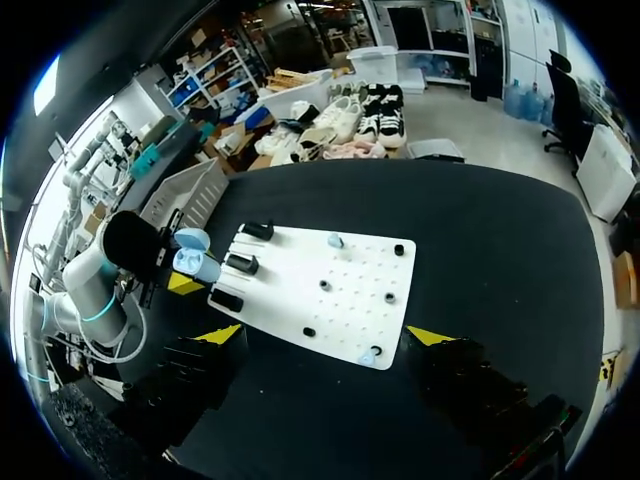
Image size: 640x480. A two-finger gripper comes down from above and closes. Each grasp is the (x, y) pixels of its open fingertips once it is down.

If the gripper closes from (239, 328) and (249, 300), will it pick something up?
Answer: No

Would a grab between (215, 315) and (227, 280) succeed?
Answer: Yes

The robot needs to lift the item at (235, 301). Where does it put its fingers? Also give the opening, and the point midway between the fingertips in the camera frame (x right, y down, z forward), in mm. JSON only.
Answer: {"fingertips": [[226, 315], [235, 289]], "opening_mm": 43, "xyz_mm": [-141, 77, 289]}

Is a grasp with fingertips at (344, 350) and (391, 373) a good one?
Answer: Yes

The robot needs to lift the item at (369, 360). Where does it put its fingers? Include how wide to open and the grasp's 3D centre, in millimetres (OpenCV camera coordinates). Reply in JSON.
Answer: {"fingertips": [[352, 351], [387, 366]], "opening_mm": 42, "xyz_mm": [47, 113, 196]}

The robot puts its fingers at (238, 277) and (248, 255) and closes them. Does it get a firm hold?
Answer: Yes

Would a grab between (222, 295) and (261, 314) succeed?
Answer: No

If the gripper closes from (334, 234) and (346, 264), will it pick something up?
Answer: Yes

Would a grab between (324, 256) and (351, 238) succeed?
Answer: Yes

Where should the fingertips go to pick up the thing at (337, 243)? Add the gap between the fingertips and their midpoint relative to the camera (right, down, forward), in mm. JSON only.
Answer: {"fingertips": [[326, 255], [350, 242]], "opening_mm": 36, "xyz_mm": [18, -3, 270]}

